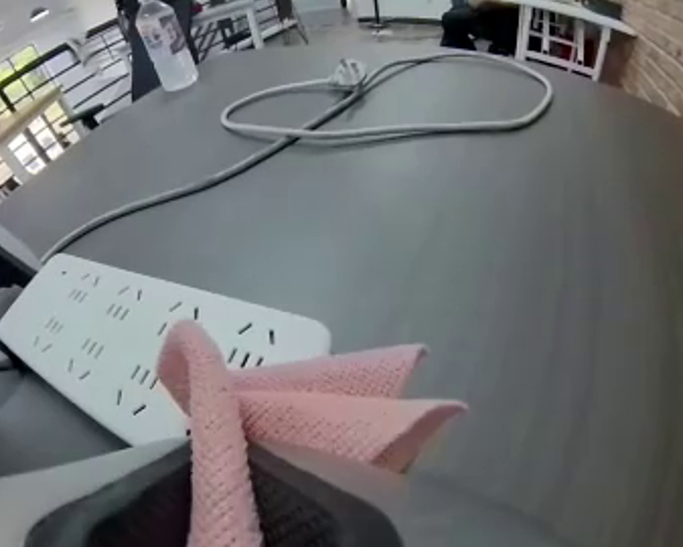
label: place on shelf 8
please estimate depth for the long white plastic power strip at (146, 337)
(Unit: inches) 5.0 inches
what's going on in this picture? a gripper is holding a folded pink cloth over a dark grey table, with a white power strip and its cord lying on the table and a clear bottle near the far edge.
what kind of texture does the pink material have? a woven, mesh-like texture
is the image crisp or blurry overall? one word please blurry
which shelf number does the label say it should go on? it should go on shelf 8.
